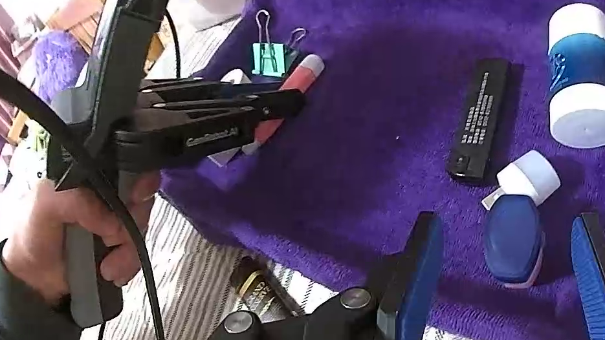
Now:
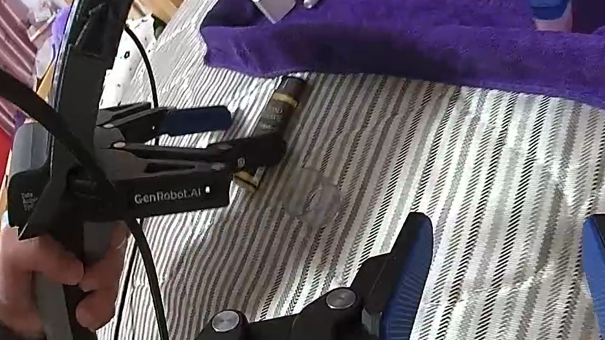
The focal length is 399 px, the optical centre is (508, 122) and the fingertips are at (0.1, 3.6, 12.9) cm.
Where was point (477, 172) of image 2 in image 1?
out of view
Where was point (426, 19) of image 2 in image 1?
[376, 219]
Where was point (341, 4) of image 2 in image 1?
[286, 168]
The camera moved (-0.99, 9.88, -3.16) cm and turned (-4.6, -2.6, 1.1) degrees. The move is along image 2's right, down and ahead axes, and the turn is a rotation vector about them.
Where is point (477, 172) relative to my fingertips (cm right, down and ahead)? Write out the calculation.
Same point in image 1: out of view, so can't triangulate
Estimated depth ≈ 18.1 cm
Right of the camera = (x - centre x) · depth / focal length = (477 - 508) · 18.1 / 399 = -1.4 cm
Down from the camera = (y - centre y) · depth / focal length = (172 - 122) · 18.1 / 399 = 2.3 cm
From the fingertips = (right, down, depth) - fingertips = (-1.4, 2.3, 18.1) - (0.1, 3.6, 12.9) = (-1.5, -1.3, 5.2) cm
Would closing now pinch that exact spot? no
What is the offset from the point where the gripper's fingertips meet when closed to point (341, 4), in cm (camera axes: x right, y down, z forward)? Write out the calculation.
Same point in image 1: (286, 168)
Lens distortion: too large to triangulate
Estimated depth ≈ 26.5 cm
Right of the camera ≈ -12.2 cm
Down from the camera ≈ -8.7 cm
From the fingertips = (right, down, depth) - fingertips = (-12.2, -8.7, 26.5) - (0.1, 3.6, 12.9) = (-12.3, -12.3, 13.6) cm
Would closing now pinch that exact spot? no
